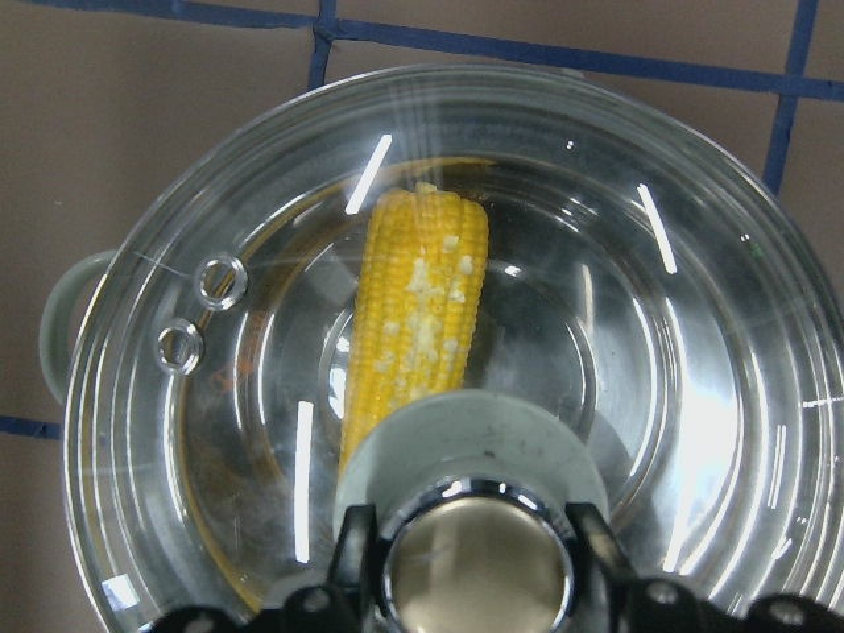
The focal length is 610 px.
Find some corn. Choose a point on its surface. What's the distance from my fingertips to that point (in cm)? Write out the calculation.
Where the fingertips would meet: pixel (470, 538), depth ≈ 16.0 cm
Corn: pixel (416, 317), depth ≈ 23.7 cm
Ahead = object depth − fingertip depth = 23.7 − 16.0 = 7.7 cm
Right of the fingertips ≈ -1.5 cm
Down from the fingertips ≈ -5.8 cm
Straight-line distance = √(ahead² + right² + down²) = √(7.7² + (-1.5)² + (-5.8)²) = 9.8 cm
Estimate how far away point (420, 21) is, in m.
0.310
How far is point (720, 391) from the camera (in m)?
0.226
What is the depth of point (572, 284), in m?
0.272
